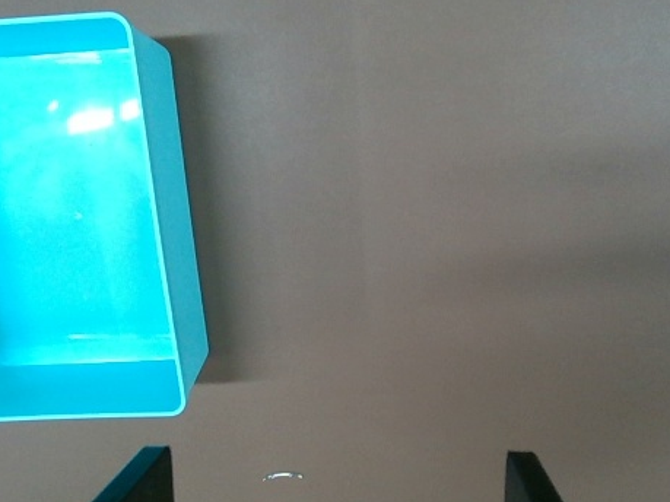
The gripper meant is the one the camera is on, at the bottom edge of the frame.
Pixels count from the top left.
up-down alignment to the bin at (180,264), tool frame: Up by 3.6 cm
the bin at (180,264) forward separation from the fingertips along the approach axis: 34.6 cm
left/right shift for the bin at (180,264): Left by 16.5 cm
